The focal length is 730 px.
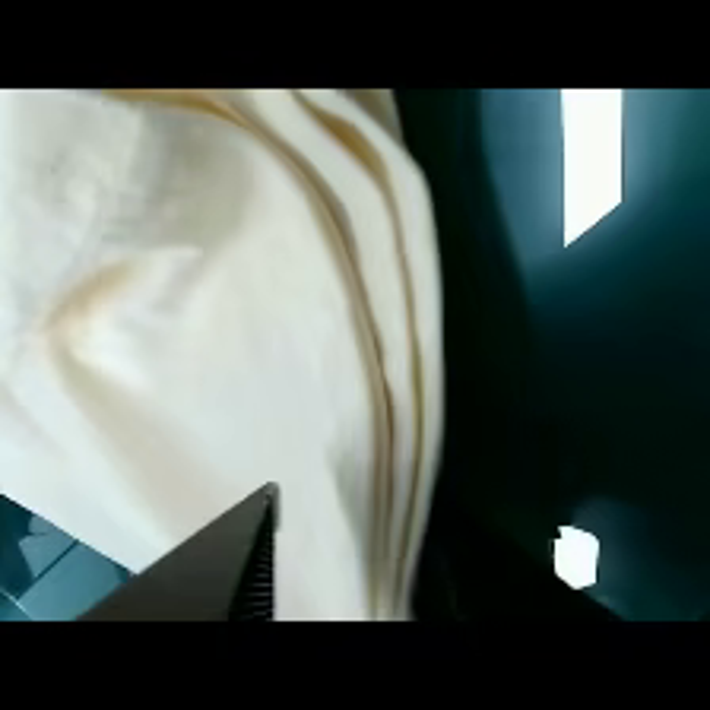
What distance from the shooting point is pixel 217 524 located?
0.139 meters

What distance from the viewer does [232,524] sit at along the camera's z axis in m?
0.139

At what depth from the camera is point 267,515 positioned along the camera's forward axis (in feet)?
0.484

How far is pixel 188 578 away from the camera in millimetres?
115

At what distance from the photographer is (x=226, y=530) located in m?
0.136

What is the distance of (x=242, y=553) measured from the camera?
127mm

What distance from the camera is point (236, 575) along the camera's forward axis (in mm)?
120

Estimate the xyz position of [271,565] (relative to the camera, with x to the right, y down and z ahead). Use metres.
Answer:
(-0.008, 0.036, 0.153)

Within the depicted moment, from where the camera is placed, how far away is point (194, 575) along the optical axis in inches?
4.58

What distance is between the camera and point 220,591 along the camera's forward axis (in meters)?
0.113
